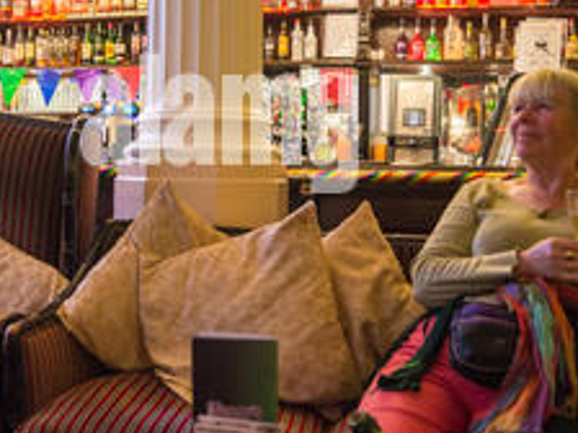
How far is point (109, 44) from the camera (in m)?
6.62
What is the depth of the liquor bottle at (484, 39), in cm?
614.5
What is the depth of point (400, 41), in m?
6.25
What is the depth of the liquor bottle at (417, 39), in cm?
626.6
